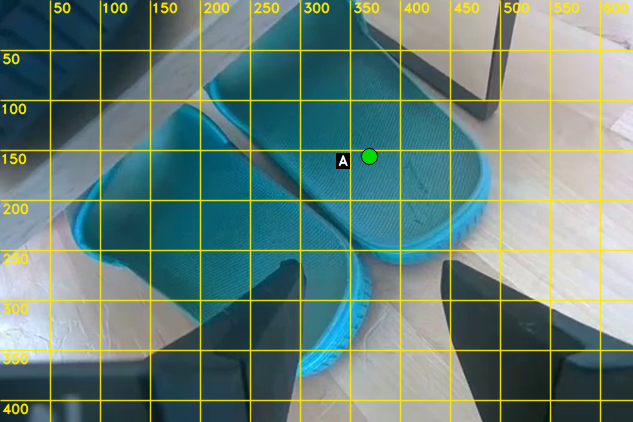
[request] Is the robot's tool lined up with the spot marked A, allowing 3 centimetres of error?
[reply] yes
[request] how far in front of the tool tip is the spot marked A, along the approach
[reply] approximately 11.2 centimetres
